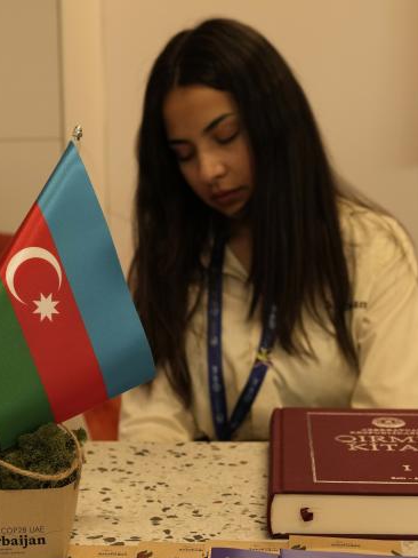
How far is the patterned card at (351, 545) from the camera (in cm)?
90.9
